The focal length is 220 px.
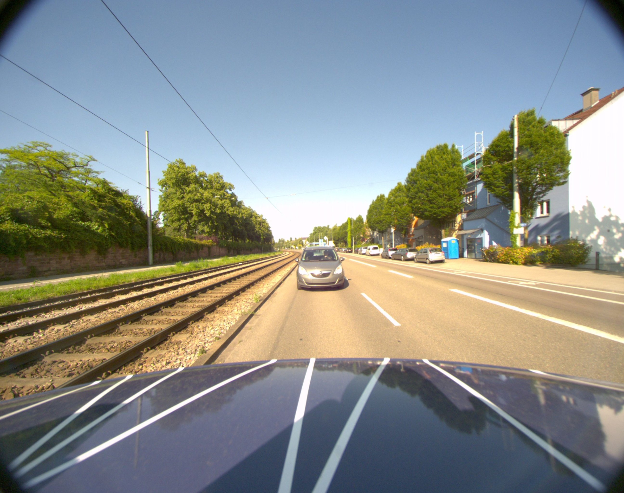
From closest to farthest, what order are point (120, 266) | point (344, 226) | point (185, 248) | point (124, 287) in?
point (124, 287) < point (120, 266) < point (185, 248) < point (344, 226)

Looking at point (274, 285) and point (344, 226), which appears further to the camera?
point (344, 226)

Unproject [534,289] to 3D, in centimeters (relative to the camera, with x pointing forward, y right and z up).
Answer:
(811, 818, -151)

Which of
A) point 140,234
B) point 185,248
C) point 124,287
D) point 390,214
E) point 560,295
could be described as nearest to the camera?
point 560,295

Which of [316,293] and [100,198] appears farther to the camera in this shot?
[100,198]

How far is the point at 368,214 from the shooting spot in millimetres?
48310

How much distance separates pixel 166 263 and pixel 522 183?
99.4 ft

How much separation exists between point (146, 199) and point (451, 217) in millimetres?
31381

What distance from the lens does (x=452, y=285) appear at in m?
8.85

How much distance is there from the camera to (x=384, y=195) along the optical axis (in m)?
47.7

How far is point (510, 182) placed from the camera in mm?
17275

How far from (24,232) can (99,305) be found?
27.3ft

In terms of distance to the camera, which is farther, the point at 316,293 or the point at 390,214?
the point at 390,214

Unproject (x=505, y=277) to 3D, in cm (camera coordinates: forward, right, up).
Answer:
(1185, 1041, -153)

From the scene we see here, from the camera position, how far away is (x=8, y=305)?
609cm

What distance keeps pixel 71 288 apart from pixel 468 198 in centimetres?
3333

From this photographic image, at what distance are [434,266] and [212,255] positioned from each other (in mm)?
29545

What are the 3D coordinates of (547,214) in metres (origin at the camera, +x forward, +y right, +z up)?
(17.24, 18.46, 2.73)

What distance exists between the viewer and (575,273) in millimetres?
12120

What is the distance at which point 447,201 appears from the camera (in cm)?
2470

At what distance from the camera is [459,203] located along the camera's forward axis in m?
24.2

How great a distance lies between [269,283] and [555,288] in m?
11.7

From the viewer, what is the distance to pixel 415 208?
85.7 ft
